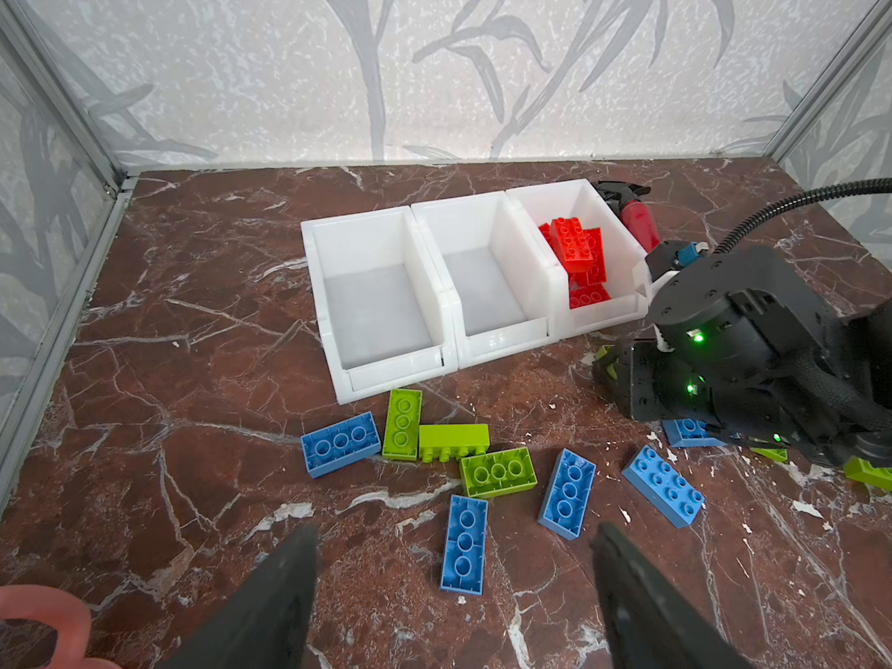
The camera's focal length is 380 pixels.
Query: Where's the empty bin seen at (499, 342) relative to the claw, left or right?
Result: The empty bin seen at (499, 342) lies to the gripper's right.
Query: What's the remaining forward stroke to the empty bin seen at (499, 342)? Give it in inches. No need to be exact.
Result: The gripper's remaining advance to be level with the empty bin seen at (499, 342) is 11 inches.
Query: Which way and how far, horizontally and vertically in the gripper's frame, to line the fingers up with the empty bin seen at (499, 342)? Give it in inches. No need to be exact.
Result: To center the empty bin seen at (499, 342) on the tool axis, the gripper moves 2 inches right and 4 inches down.
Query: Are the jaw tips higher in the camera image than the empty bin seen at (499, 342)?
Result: No.
